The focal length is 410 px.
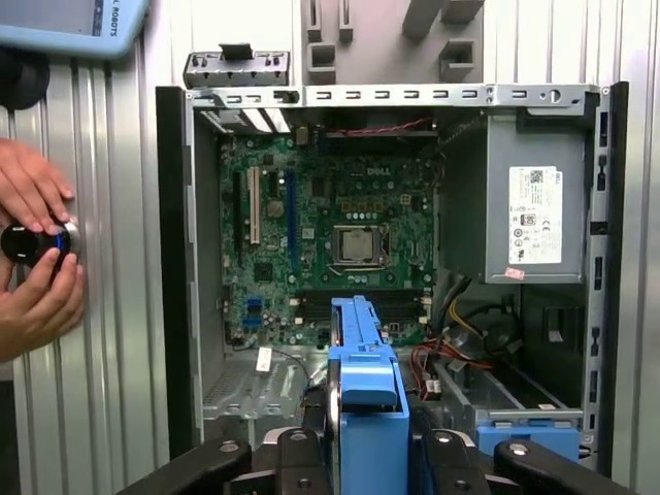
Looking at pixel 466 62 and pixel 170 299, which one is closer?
pixel 170 299

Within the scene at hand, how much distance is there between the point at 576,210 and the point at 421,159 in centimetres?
18.2

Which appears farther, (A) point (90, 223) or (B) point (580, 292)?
(A) point (90, 223)

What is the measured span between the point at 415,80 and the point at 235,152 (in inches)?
8.74

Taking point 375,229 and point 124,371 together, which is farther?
point 124,371

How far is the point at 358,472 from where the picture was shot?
0.12 meters

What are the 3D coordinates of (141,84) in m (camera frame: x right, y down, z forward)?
(-0.222, -0.199, 0.478)

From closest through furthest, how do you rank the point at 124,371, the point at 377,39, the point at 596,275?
the point at 596,275 → the point at 377,39 → the point at 124,371

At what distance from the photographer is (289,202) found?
1.519 feet

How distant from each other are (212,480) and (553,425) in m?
0.33

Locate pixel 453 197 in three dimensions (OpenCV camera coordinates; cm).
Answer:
(12.9, -5.7, 42.4)

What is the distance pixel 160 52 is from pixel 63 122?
0.470 ft

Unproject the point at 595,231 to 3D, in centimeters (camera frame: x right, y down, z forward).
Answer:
(20.9, -1.6, 31.8)

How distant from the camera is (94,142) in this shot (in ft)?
1.60

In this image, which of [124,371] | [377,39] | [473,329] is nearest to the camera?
[473,329]

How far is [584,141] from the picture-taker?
0.32 m

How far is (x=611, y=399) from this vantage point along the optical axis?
0.32 m

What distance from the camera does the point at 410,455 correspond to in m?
0.13

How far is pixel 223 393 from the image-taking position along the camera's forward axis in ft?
1.28

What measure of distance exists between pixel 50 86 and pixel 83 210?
15.1cm

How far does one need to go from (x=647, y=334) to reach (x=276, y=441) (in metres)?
0.55

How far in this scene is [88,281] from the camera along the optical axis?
1.631ft

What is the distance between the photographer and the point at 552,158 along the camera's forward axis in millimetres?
323
